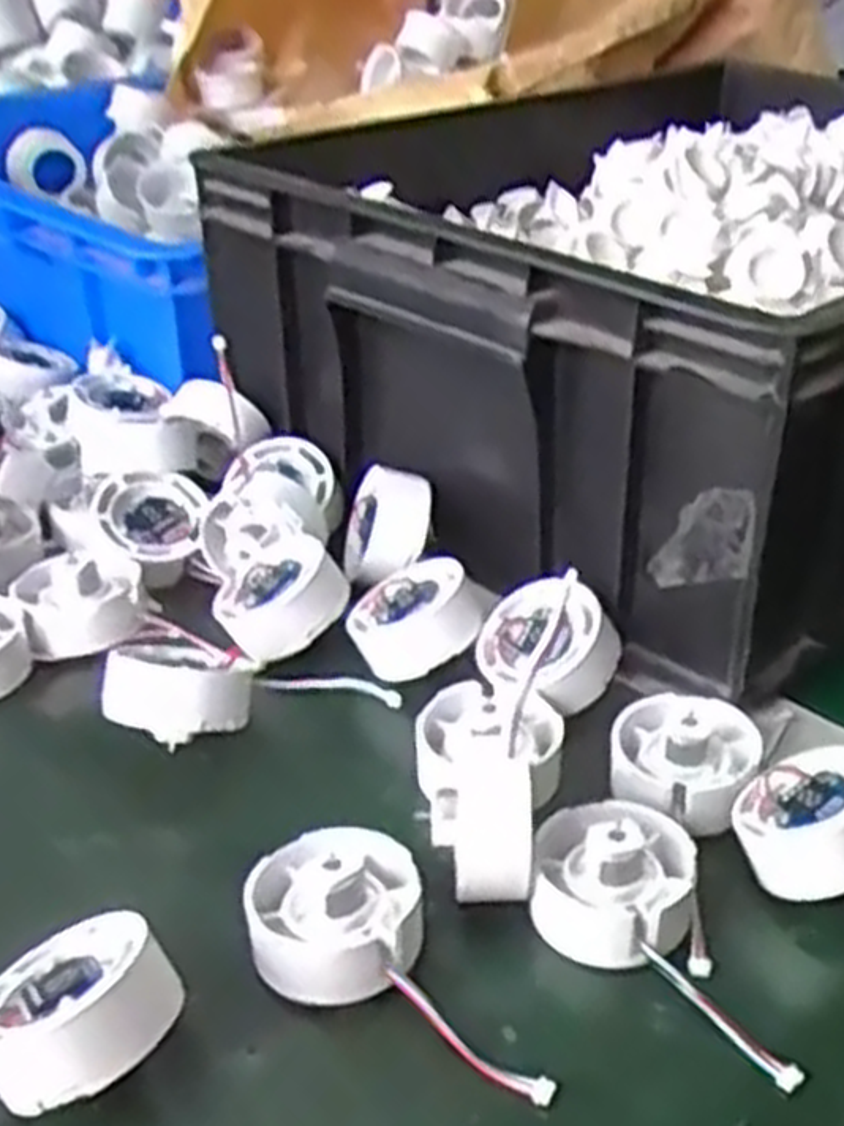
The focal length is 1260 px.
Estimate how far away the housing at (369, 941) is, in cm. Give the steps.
Opposite edges: (358, 826), (535, 1107)
Real span ≈ 10.1 cm
Span in the image = √((535 − 358)² + (1107 − 826)²) = 332 px
Distance from the camera = focal length × real span ÷ span in the image = 1260 × 10.1 ÷ 332 = 38.3 cm
